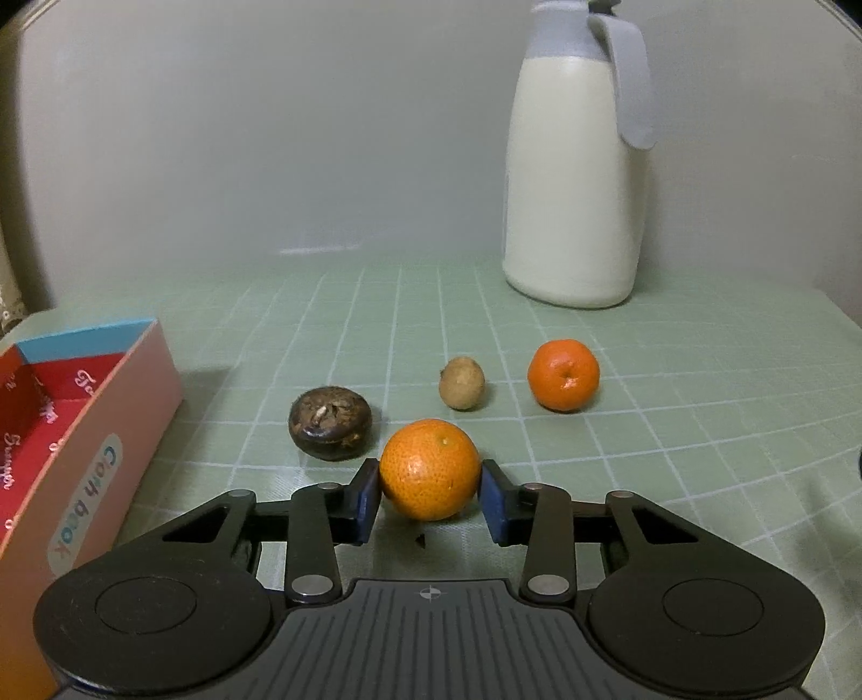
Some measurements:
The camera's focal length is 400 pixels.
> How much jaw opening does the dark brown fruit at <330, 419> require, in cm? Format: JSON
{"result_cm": 3.9}
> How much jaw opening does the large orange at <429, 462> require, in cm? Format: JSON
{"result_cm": 3.4}
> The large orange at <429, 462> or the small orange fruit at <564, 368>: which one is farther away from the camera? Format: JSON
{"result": "small orange fruit"}
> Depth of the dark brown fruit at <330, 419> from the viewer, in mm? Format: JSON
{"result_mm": 175}
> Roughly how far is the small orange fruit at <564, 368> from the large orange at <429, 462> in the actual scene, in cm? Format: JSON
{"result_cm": 9.8}
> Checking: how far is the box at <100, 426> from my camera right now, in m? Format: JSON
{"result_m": 0.132}
